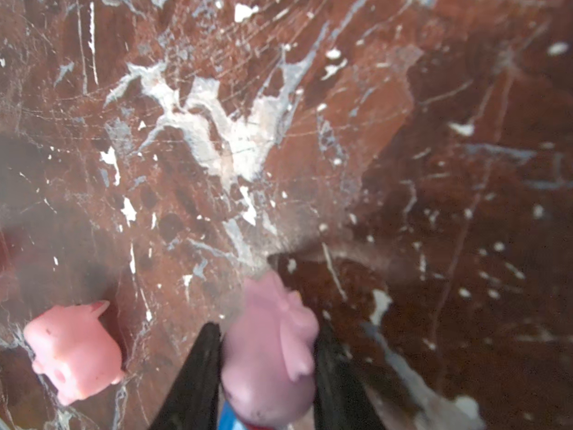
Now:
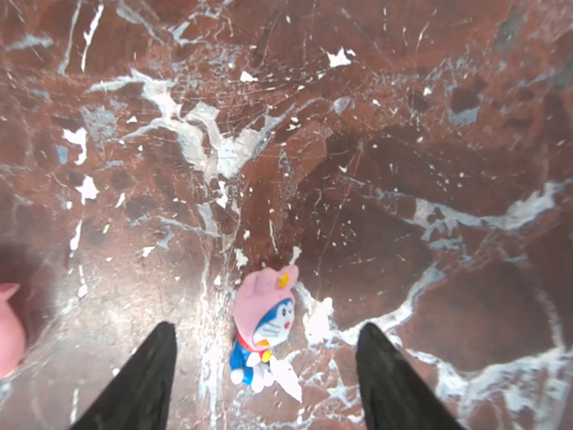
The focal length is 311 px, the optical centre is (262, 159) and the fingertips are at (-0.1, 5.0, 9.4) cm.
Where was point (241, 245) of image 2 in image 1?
[287, 281]
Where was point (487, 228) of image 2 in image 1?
out of view
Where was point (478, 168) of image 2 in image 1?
out of view
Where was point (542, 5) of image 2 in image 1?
out of view
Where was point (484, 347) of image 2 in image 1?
out of view
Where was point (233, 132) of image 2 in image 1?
[243, 109]
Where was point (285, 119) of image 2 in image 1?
[315, 59]
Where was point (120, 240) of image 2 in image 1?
[163, 266]
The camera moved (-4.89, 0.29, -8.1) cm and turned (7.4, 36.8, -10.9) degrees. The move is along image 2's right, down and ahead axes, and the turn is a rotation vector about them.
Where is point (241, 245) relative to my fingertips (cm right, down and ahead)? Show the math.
Match in image 1: (287, 281)
Lens distortion: small
Without the rotation = (287, 281) rotated by (-7.4, -36.8, 10.9) degrees = (22, 345)
Disparity in x = 22 - 241 = -219 px
Pixels from centre = 22 - 262 = -240 px
Depth = (focal length × move right - pixels from centre × move ahead) / disparity = (311 × (-4.89) - (-240) × (-8.1)) / (-219) = (-1520.79 - 1944) / (-219) = -3464.79 / (-219) = 15.8 cm
Right of the camera ≈ -1.1 cm
Down from the camera ≈ 4.1 cm
Offset = (right, down, depth) - fingertips = (-1.1, 4.1, 15.8) - (-0.1, 5.0, 9.4) = (-1.0, -0.9, 6.4) cm
Between the fingers? no
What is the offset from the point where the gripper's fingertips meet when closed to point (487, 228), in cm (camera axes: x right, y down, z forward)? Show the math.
Match in image 1: out of view, so can't triangulate
Estimated depth ≈ 17.2 cm
Right of the camera ≈ 12.5 cm
Down from the camera ≈ 3.6 cm
Offset = (right, down, depth) - fingertips = (12.5, 3.6, 17.2) - (-0.1, 5.0, 9.4) = (12.6, -1.4, 7.8) cm
Between the fingers? no
